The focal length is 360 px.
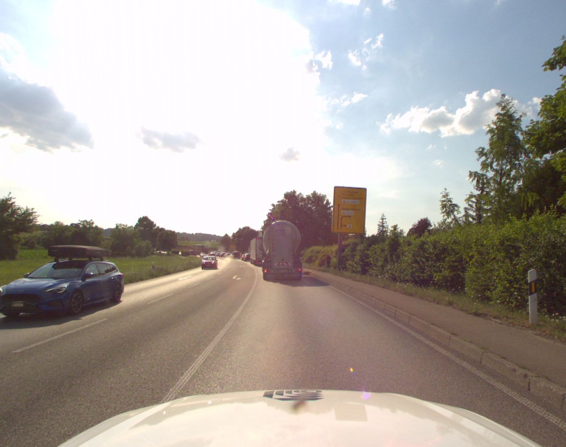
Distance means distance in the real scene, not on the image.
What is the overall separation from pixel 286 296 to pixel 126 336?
7.47 m

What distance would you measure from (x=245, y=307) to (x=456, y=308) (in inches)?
230

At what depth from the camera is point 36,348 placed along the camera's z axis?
606cm

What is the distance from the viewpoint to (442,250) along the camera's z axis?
1284 cm

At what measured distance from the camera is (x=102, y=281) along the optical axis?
11127 mm

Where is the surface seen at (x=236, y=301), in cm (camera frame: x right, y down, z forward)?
(-160, 267, 1217)

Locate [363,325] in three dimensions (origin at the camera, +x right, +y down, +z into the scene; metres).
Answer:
(1.78, 2.22, 7.71)

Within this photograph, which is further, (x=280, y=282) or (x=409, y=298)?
(x=280, y=282)

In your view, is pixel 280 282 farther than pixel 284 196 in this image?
No

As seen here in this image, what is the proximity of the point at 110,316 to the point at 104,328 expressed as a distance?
1681 mm

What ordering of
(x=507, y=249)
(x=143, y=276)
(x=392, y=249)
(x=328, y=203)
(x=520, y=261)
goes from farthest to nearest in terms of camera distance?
1. (x=328, y=203)
2. (x=143, y=276)
3. (x=392, y=249)
4. (x=507, y=249)
5. (x=520, y=261)

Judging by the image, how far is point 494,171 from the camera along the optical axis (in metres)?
17.3

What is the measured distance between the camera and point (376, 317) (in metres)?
8.61

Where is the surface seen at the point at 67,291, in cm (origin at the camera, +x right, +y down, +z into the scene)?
(-587, 185, 976)

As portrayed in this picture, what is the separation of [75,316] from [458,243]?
1182 cm

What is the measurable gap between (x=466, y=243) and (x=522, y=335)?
5.45 meters

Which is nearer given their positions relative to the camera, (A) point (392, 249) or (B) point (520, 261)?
(B) point (520, 261)

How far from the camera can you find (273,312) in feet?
31.8

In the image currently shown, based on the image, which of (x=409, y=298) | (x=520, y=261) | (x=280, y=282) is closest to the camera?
(x=520, y=261)

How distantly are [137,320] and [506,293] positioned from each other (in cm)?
893

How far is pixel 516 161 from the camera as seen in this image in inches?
662

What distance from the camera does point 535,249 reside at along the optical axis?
7.65 meters

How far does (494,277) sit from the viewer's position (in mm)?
9067
